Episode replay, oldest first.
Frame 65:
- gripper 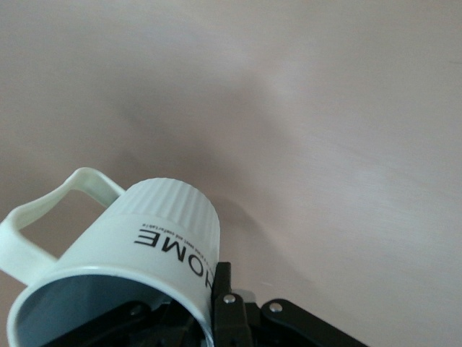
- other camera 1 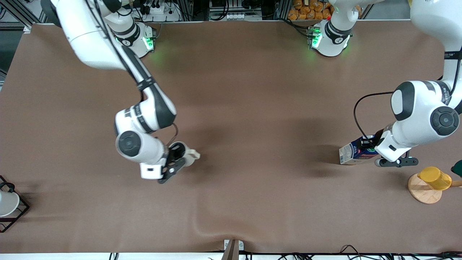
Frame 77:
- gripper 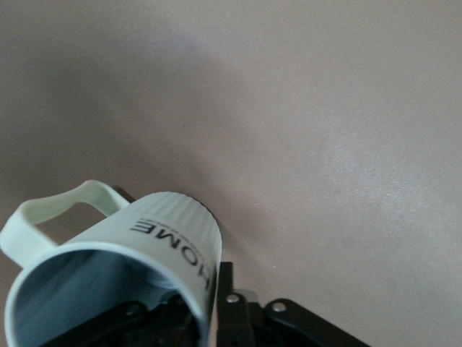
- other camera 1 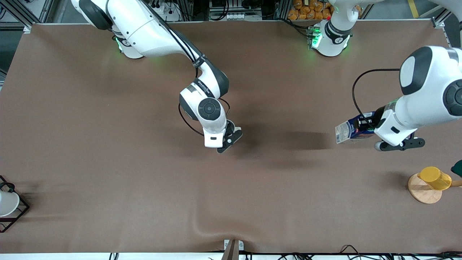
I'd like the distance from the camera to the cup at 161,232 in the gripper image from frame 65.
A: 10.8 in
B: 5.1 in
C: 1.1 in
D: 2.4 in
B
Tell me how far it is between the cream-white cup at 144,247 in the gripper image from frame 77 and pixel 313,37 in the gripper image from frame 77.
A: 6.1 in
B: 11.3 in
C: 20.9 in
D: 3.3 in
A
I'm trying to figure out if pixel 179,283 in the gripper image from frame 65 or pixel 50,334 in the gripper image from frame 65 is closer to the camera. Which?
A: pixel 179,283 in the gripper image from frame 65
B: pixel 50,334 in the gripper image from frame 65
A
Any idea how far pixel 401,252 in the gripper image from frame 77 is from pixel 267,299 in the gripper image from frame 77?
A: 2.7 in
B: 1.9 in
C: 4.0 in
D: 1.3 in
C
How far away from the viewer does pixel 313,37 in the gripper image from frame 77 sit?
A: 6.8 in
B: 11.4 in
A
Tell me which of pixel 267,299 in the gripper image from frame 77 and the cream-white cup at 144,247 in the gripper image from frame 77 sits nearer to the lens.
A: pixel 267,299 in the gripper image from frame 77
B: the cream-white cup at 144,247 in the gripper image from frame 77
B
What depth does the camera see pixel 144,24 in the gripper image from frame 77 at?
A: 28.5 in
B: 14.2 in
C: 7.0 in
C
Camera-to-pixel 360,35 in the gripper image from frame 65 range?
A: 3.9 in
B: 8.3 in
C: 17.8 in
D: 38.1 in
B
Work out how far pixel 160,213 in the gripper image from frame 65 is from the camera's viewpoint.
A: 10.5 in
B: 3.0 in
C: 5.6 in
C
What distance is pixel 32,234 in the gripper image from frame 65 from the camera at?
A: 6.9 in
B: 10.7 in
B
